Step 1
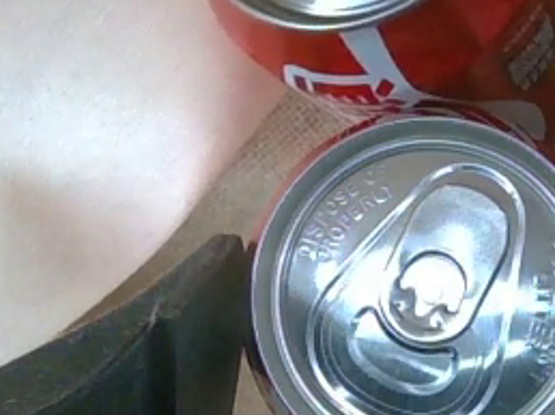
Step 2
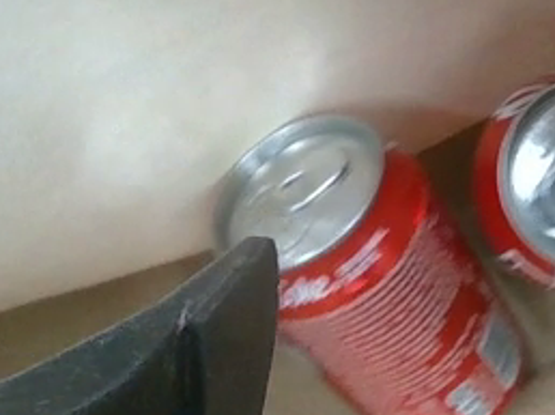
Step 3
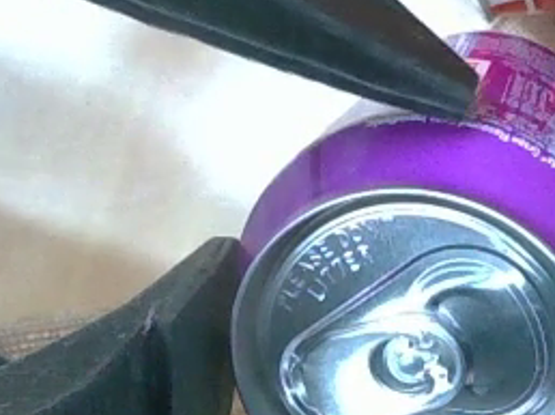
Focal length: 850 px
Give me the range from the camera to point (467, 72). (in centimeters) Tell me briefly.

Its depth is about 11.6 cm.

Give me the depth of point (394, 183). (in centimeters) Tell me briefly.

Its depth is about 11.3 cm.

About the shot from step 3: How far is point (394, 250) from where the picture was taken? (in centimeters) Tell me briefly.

Approximately 11.5 cm.

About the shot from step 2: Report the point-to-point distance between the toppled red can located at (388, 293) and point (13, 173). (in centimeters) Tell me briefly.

That's roughly 9.6 cm.

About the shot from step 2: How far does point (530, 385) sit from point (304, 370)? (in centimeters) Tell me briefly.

About 8.6 cm.

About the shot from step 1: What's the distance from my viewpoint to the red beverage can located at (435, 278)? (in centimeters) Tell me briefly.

12.3 cm or so.

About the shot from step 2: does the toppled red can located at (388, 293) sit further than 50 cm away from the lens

no

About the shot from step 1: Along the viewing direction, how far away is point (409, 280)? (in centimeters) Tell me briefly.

The depth is 12.4 cm.

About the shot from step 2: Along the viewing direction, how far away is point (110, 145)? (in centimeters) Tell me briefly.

Close to 21.8 cm.

